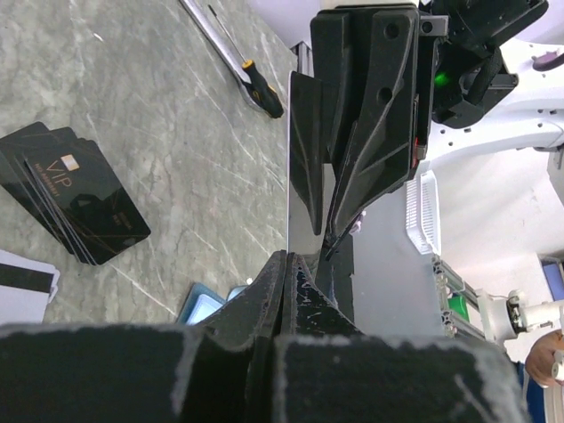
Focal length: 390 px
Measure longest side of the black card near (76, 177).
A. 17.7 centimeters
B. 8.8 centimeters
B
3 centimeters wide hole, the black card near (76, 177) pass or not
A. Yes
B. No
B
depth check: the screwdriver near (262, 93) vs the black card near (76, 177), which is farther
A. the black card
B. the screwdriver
B
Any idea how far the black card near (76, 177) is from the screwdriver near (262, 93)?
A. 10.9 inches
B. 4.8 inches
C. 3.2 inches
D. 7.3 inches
A
